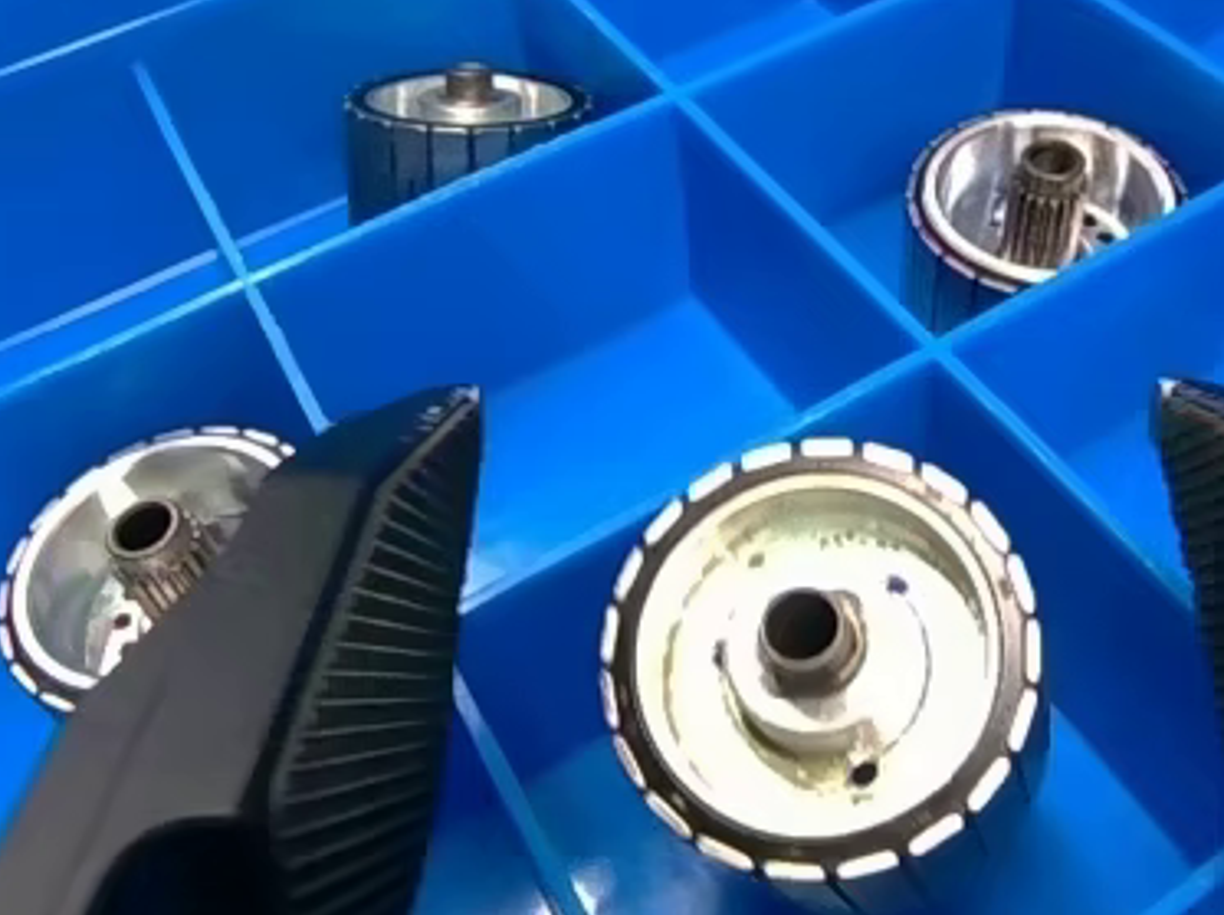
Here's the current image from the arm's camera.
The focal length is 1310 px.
Q1. How wide is the metal roller at x=825, y=687 from the gripper's point of view?
A) 2.6 in B) 1.6 in C) 0.6 in D) 1.0 in
A1. B

Q2. Report the depth value at the metal roller at x=825, y=687.
A) 7.9 in B) 2.5 in C) 1.4 in D) 4.5 in
A2. D

